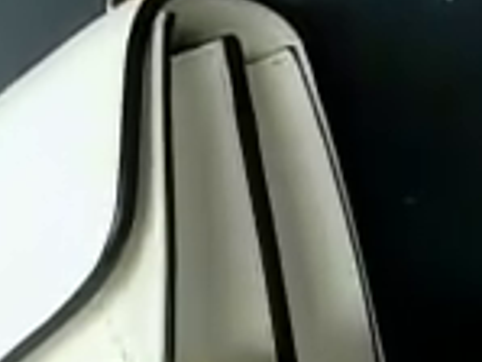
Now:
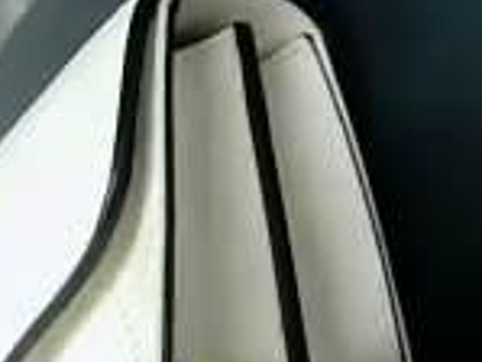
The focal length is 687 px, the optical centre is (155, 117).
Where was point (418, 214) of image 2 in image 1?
moved
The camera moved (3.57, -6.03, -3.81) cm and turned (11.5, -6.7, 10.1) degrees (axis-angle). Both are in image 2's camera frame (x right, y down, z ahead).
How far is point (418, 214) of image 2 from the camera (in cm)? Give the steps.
In image 1: it moved, so can't triangulate
Depth by eye ≈ 13.8 cm
